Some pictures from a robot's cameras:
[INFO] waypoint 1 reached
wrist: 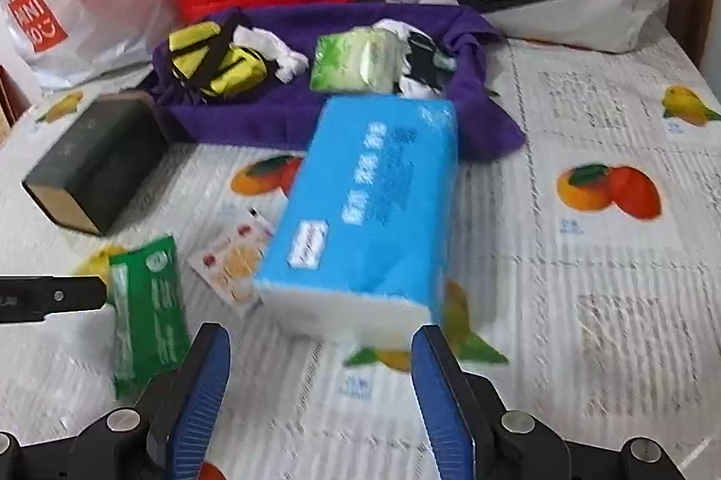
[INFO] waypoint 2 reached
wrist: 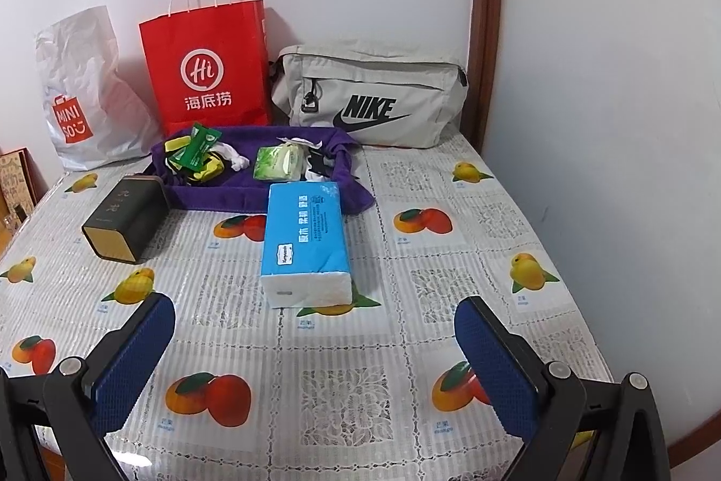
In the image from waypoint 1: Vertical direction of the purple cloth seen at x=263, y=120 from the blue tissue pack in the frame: up
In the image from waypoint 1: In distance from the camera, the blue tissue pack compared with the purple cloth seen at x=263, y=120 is closer.
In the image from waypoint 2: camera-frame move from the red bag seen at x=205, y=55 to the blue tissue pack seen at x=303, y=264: 8 inches right, 13 inches down and 9 inches back
